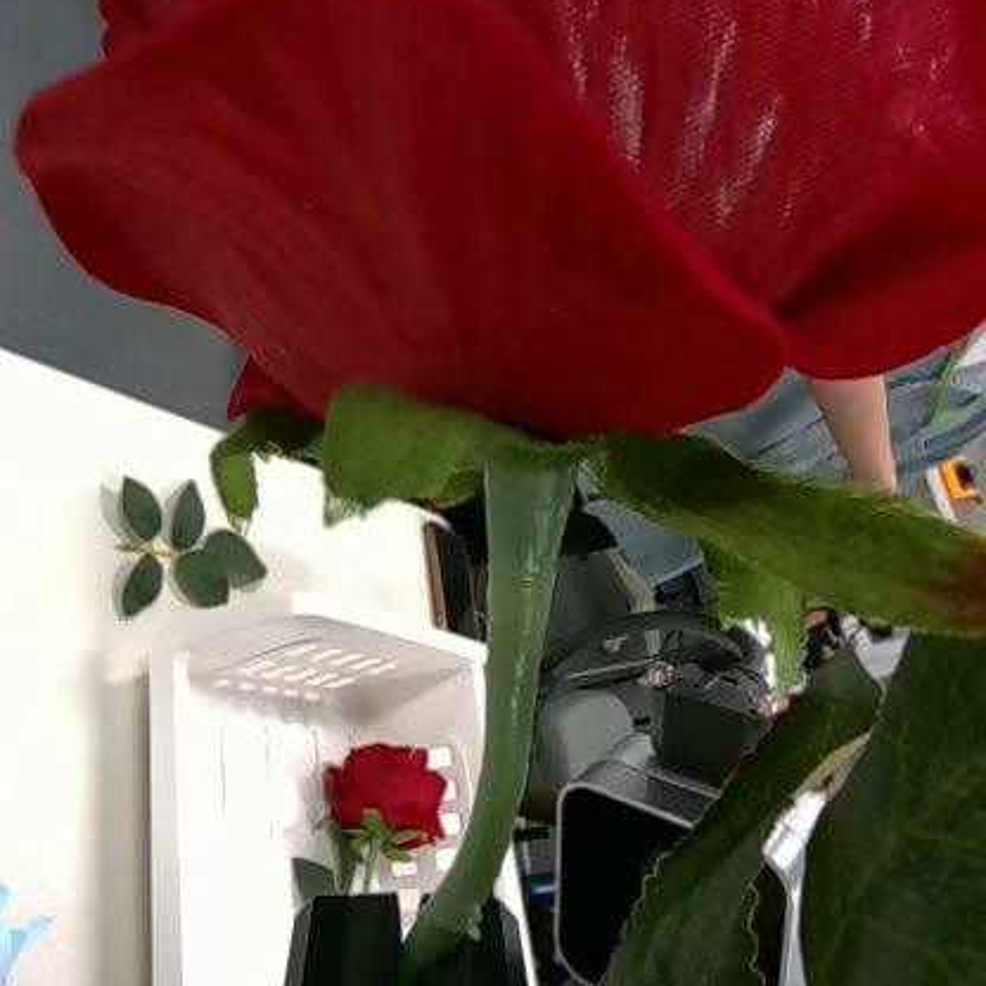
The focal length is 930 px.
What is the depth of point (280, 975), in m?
0.590
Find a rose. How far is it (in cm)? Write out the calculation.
Pixel: (406, 795)
Opposite edges: (328, 796), (442, 796)
Span in the image = 442 - 328 = 114 px
Physical span ~ 8.2 cm
Depth = focal length * physical span / span in the image = 930 * 8.2 / 114 = 66.9 cm
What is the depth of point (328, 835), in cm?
67.1
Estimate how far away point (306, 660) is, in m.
0.636
